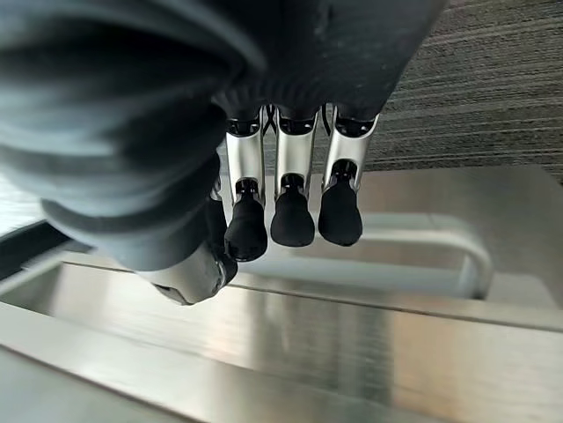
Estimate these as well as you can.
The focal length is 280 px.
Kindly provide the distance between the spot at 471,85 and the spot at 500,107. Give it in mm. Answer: 66 mm
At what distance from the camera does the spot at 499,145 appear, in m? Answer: 0.516 m
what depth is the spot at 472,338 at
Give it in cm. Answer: 9.2 cm
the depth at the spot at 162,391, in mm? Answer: 119 mm
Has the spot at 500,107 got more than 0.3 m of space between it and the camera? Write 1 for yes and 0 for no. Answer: 1
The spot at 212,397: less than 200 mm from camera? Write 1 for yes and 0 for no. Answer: 1
